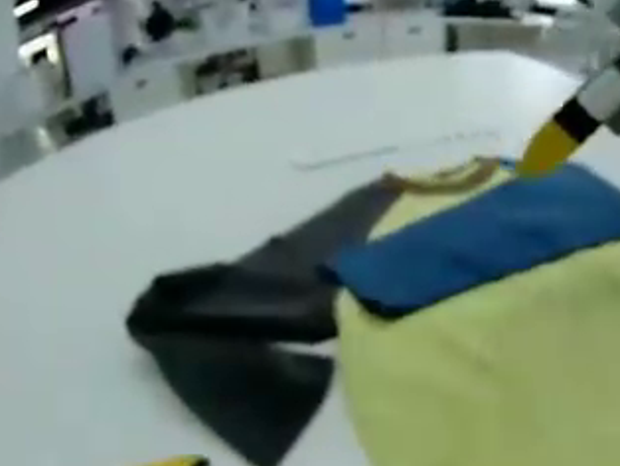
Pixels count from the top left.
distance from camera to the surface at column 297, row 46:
102.6in
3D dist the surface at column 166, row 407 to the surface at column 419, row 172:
13.5in
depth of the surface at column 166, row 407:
9.6in
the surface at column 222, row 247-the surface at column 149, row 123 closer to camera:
The surface at column 222, row 247
